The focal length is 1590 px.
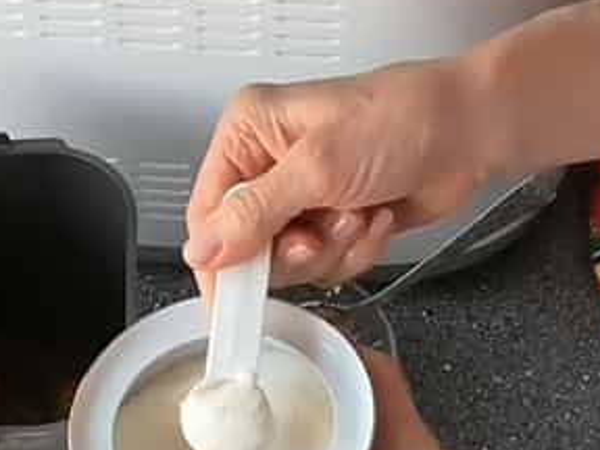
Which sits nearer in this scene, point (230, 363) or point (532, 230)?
point (230, 363)

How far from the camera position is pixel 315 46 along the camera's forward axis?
697 millimetres

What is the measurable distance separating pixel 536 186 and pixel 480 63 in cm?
20

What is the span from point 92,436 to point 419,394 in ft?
1.00

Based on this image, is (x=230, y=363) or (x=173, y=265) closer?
(x=230, y=363)

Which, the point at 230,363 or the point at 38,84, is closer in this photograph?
the point at 230,363

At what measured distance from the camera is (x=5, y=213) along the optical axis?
30.0 inches

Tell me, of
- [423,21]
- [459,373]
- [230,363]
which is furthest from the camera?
[459,373]

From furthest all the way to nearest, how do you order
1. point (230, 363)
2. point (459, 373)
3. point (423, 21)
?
1. point (459, 373)
2. point (423, 21)
3. point (230, 363)

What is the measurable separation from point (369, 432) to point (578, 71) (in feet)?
0.61

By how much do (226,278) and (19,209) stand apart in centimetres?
20

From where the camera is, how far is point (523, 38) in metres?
0.64

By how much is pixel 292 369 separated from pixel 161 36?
0.19 meters

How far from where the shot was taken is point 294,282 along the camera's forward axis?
0.65 meters

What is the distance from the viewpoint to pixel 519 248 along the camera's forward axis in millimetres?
874

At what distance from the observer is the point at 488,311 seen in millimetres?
854

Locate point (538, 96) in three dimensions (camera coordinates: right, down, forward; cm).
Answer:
(10, -5, 64)

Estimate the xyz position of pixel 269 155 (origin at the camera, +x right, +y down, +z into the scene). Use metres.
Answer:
(-0.01, -0.03, 0.63)

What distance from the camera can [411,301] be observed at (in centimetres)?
85

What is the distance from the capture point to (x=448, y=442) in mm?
810

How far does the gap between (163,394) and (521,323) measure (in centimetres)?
32

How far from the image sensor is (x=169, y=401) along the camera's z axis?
22.7 inches

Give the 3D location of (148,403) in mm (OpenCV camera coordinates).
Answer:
(-55, 65, 576)
